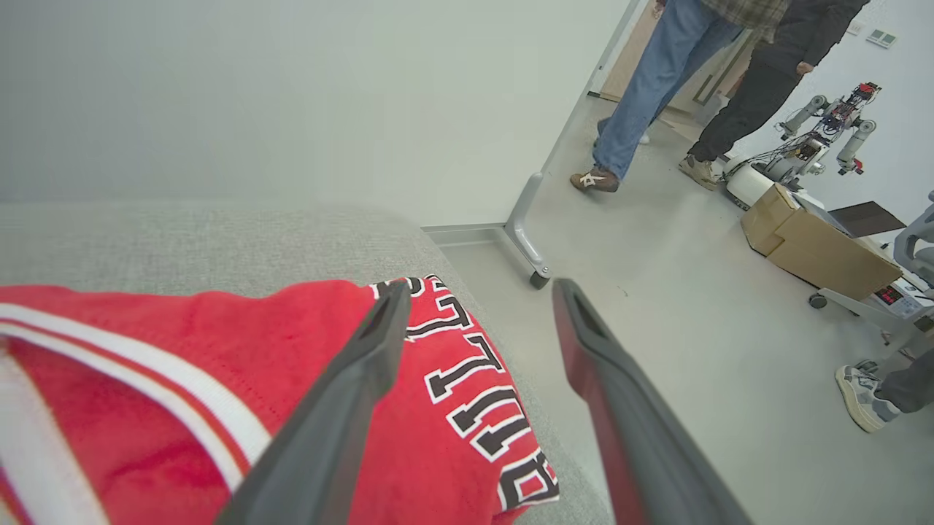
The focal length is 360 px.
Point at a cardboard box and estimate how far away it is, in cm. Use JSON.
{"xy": [805, 246], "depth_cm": 150.0}
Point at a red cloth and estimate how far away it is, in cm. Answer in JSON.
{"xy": [170, 378], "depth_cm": 11.6}
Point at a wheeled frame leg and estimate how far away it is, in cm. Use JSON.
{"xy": [514, 227], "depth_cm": 94.3}
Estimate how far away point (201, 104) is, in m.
0.47
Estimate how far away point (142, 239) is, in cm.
24.1
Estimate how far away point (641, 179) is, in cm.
180.1
